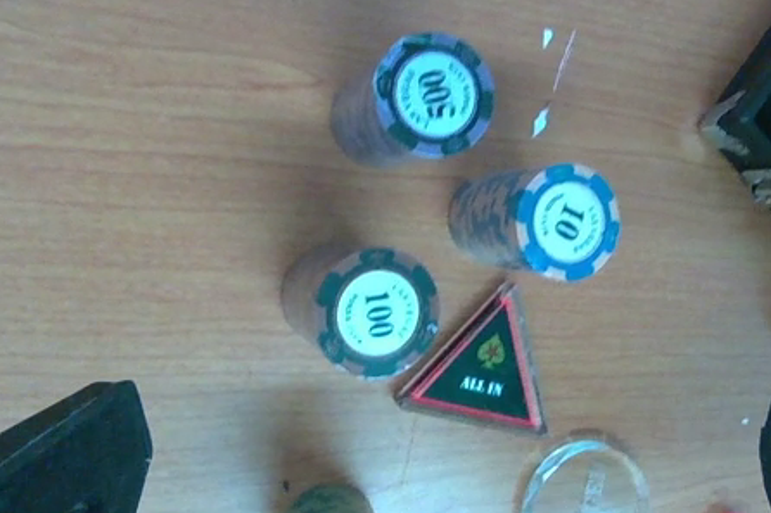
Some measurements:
**The gripper must shift which way to line up with the triangle seen at (481, 375), left or right?**
right

**Measured only along the gripper's pointing direction, how far away from the fingertips is the triangle seen at (481, 375) (centimetres)? Leave out the unit.**
15.2

